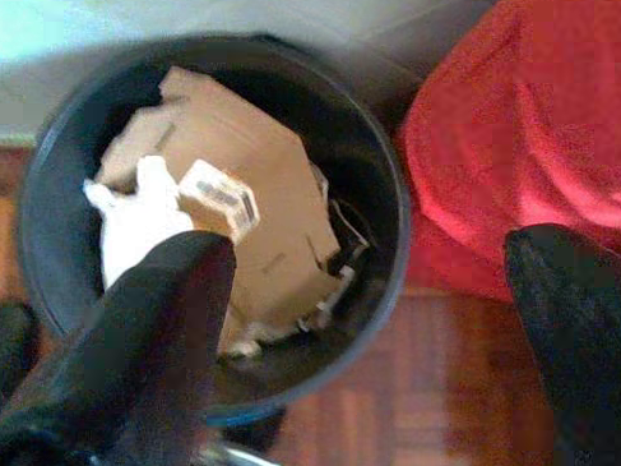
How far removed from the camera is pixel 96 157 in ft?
1.483

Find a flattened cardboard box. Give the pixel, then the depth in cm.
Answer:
[248,170], 48.5 cm

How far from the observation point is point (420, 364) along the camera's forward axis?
656 millimetres

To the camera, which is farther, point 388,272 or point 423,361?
point 423,361

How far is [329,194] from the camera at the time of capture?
458 mm

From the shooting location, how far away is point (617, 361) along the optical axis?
0.209 ft

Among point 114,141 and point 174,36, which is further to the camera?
point 114,141

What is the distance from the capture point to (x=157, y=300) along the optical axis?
0.070 metres

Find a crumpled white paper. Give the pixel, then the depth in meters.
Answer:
[131,218], 0.477 meters

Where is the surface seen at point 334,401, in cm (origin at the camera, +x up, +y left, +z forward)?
(-21.5, -3.1, 65.6)

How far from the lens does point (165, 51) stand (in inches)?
15.97

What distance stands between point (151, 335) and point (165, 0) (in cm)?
33.3

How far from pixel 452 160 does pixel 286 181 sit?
0.608 feet

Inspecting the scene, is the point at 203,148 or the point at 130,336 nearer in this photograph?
the point at 130,336

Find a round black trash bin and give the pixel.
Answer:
(375,218)

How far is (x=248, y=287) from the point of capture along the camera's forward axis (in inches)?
19.63

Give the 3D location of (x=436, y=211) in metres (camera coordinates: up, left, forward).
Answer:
(0.016, -0.095, 0.380)

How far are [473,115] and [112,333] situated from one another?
0.834ft

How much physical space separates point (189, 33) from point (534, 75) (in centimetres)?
27.0

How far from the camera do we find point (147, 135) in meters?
0.460
